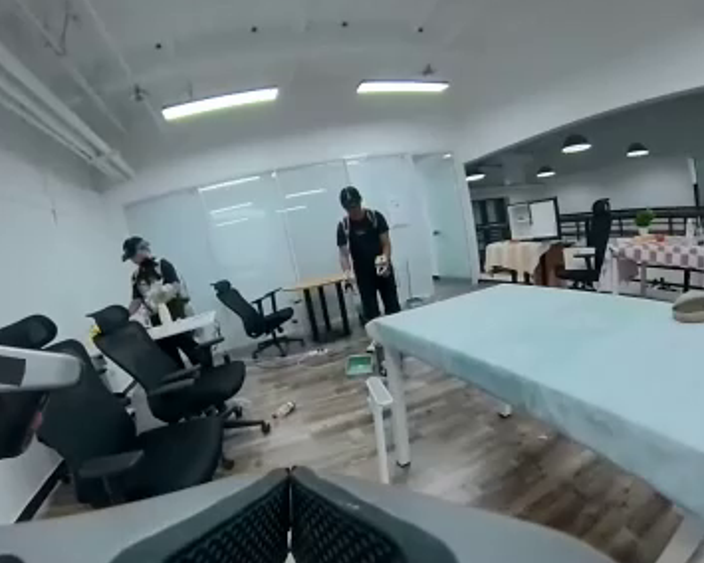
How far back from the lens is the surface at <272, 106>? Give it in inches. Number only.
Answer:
154
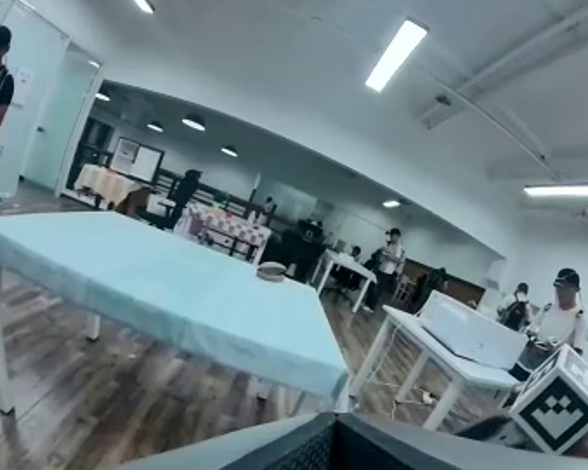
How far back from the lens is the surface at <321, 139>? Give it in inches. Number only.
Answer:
152
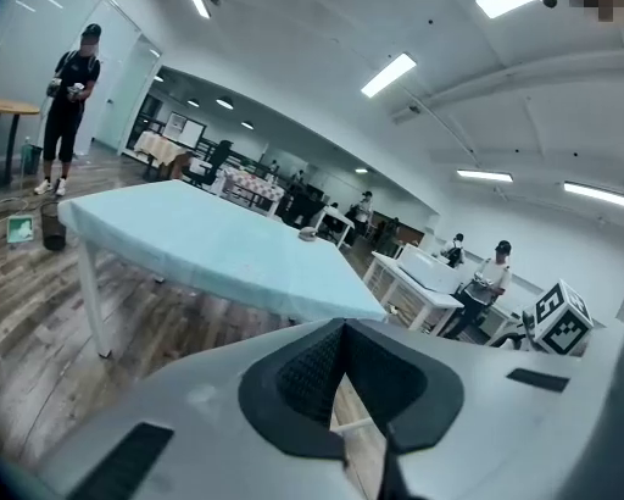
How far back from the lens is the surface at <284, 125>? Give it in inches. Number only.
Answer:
161
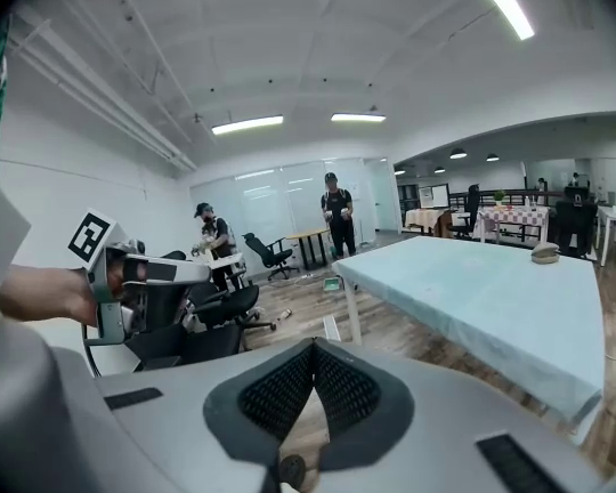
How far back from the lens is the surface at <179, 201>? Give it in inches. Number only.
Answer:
127
